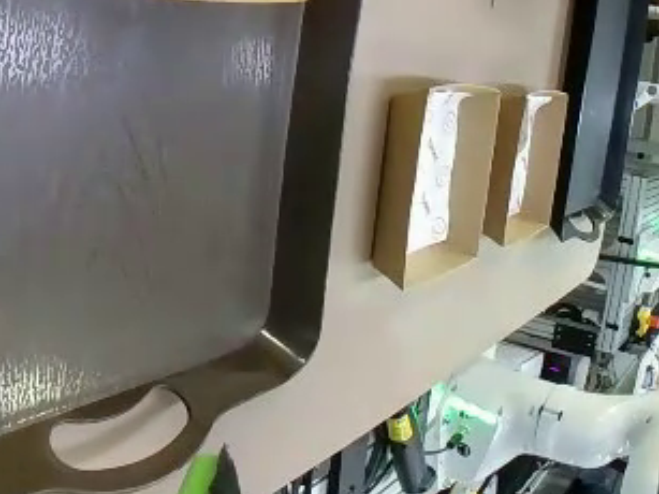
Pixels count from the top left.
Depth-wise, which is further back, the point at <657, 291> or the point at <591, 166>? the point at <657, 291>
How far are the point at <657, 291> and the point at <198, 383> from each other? about 2724 mm
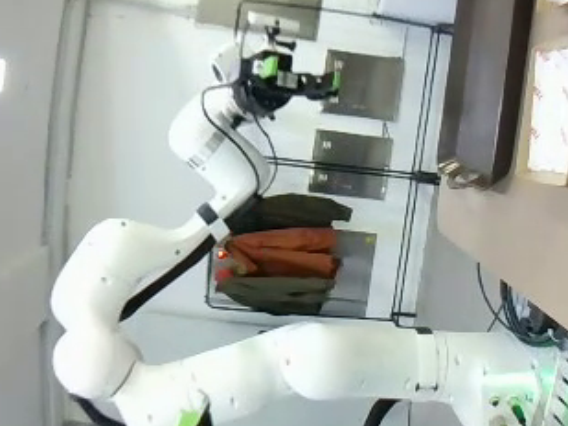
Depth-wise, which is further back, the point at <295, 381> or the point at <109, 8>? the point at <109, 8>
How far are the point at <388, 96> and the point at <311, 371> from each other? about 3675 mm
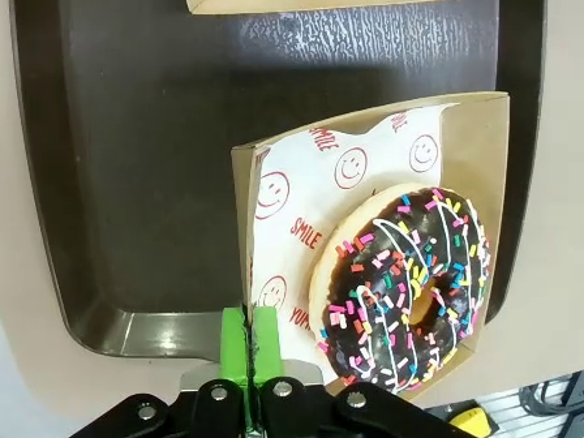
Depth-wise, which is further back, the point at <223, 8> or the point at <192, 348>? the point at <192, 348>
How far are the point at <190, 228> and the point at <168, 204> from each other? about 20 mm
